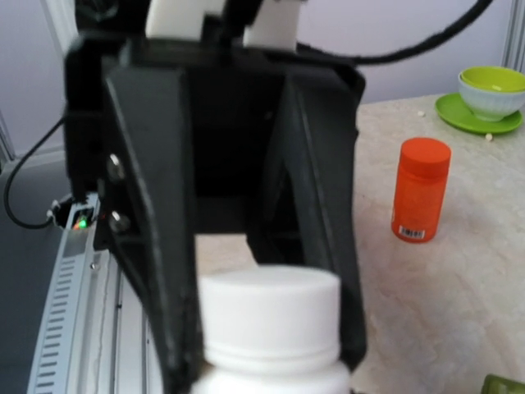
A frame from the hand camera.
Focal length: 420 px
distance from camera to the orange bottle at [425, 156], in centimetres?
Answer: 39.1 centimetres
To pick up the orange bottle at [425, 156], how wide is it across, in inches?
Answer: 2.0 inches
